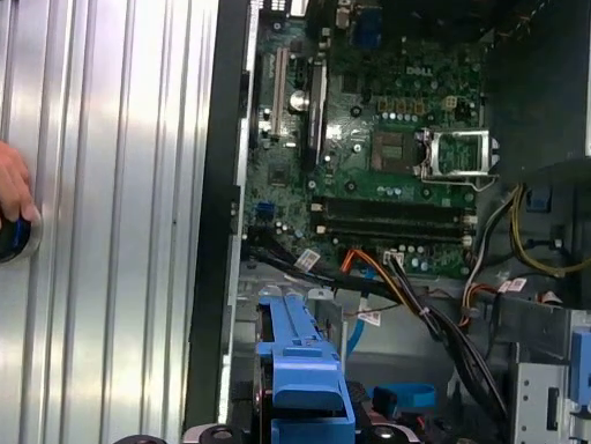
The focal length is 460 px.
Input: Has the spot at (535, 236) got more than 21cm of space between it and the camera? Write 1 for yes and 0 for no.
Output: 1
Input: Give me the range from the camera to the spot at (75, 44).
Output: 45.7cm
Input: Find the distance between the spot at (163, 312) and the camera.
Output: 44.9cm
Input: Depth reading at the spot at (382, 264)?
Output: 42.9cm
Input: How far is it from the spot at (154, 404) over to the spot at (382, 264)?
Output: 26.3cm
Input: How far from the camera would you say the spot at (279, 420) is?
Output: 11.9cm
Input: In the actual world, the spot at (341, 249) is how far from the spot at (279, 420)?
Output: 32.7cm
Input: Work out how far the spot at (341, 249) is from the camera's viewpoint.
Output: 44.1cm
